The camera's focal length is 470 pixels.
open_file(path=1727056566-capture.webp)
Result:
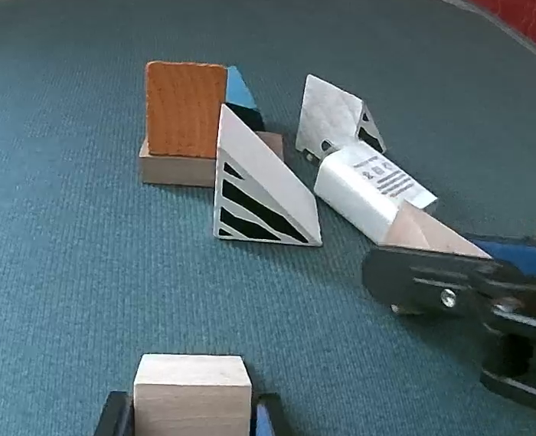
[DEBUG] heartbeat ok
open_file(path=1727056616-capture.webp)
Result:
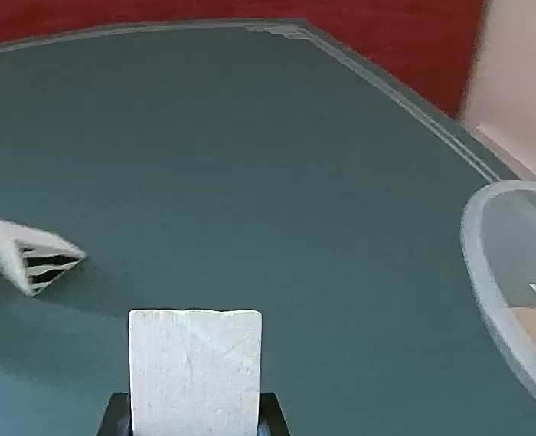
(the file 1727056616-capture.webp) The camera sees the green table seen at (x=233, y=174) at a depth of 33.8 cm.
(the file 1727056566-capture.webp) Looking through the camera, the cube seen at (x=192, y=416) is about 10.3 cm away.
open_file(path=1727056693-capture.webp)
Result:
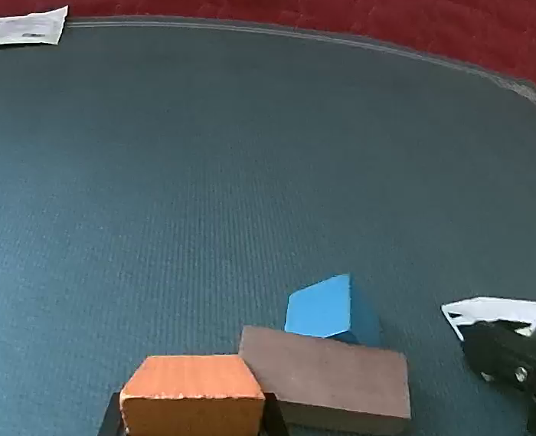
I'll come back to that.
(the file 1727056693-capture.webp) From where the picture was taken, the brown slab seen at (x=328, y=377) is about 14.1 cm away.
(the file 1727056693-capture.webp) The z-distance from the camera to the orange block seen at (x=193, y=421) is 9.3 cm.
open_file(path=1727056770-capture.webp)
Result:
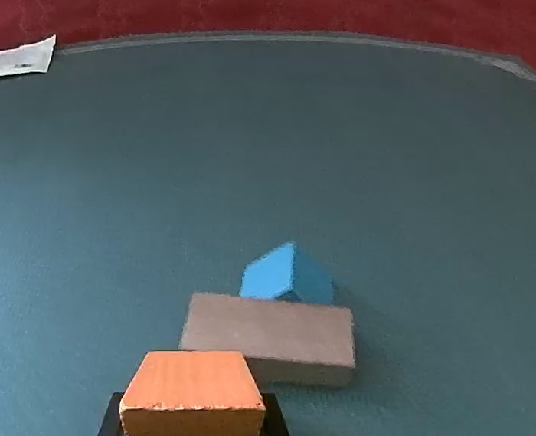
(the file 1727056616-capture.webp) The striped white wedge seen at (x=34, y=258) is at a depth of 22.4 cm.
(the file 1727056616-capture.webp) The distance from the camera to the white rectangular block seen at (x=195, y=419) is 9.7 cm.
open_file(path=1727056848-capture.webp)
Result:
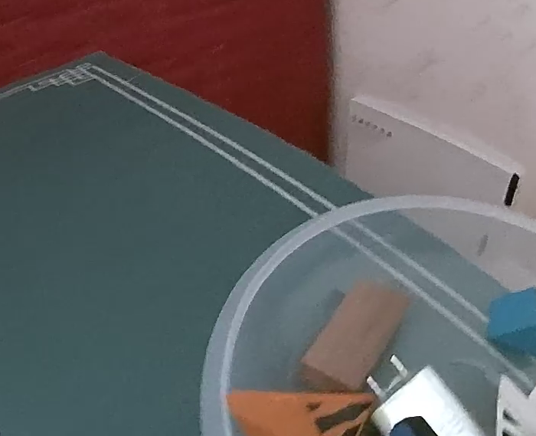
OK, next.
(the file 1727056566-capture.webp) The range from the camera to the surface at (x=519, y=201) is 22.1 cm.
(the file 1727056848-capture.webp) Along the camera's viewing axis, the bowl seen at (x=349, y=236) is 22.7 cm out.
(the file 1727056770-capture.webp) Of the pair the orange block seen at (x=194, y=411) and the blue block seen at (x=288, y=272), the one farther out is the blue block.
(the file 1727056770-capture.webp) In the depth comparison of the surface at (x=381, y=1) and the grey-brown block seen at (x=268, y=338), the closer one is the grey-brown block seen at (x=268, y=338).
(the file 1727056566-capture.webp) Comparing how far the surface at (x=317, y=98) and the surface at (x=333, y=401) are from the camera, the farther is the surface at (x=317, y=98).
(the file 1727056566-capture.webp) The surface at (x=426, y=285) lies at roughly 13.4 cm from the camera.
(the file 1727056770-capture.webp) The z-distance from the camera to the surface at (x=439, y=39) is 61.6 cm.
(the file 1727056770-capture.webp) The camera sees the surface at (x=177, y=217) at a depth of 23.0 cm.
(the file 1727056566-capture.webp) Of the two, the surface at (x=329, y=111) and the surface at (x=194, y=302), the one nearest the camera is the surface at (x=194, y=302).
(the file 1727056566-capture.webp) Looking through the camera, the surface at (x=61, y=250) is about 15.8 cm away.
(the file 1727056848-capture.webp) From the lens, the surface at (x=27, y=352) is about 20.3 cm away.
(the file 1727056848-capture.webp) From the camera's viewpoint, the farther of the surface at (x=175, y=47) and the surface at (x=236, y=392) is the surface at (x=175, y=47).
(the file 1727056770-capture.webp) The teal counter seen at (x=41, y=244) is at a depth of 20.8 cm.
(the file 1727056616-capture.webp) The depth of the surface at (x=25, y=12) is 53.1 cm.
